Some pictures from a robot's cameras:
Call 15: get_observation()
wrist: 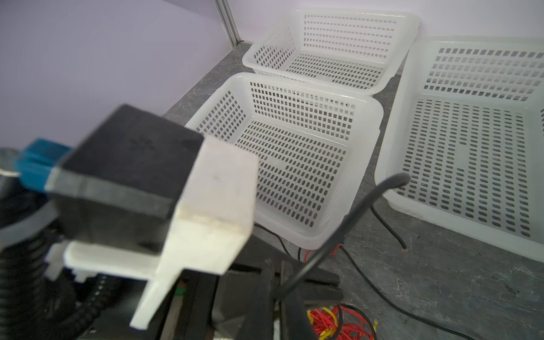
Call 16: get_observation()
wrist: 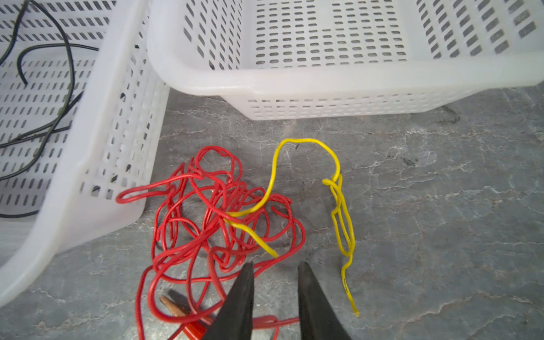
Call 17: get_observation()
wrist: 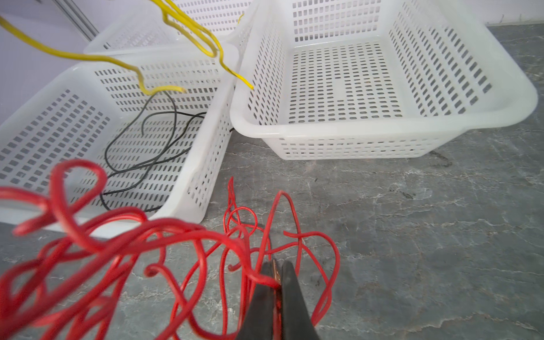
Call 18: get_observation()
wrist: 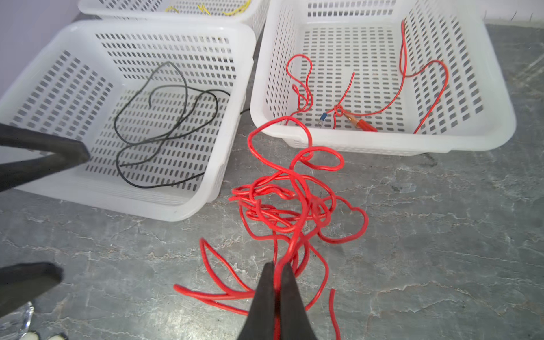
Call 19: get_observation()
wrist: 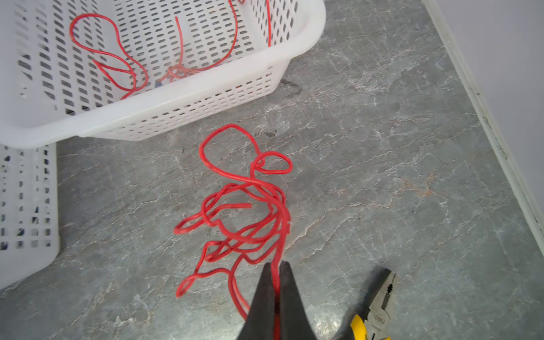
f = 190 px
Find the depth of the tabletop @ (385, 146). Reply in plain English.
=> It's 23.3cm away.
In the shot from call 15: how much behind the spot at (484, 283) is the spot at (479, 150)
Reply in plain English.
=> Close to 7.4cm.
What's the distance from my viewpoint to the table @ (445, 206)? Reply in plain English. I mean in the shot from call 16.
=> That's 17.4cm.
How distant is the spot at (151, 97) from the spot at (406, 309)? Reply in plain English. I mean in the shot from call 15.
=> That's roughly 79.6cm.
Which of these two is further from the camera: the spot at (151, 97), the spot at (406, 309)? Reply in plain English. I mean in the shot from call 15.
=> That's the spot at (151, 97).
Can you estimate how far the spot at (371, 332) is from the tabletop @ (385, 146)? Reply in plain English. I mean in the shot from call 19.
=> Roughly 18.0cm in a straight line.
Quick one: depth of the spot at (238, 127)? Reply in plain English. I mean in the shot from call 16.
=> 20.8cm.
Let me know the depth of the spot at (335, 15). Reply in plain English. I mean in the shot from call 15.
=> The spot at (335, 15) sits about 49.7cm away.
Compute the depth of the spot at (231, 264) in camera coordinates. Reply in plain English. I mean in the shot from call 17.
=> Maybe 23.5cm.
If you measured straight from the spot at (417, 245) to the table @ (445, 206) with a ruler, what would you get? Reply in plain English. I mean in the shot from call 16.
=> About 4.4cm.
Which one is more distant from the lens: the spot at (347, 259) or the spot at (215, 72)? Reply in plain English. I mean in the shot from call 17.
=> It's the spot at (215, 72).
